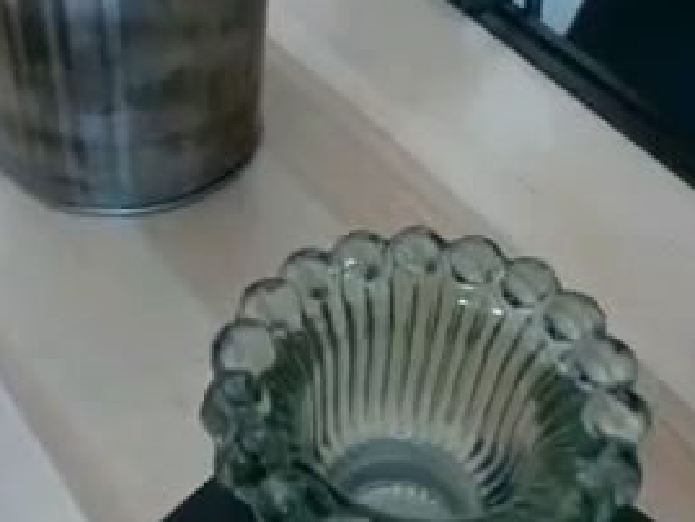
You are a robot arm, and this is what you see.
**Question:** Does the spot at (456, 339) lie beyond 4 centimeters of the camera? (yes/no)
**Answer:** yes

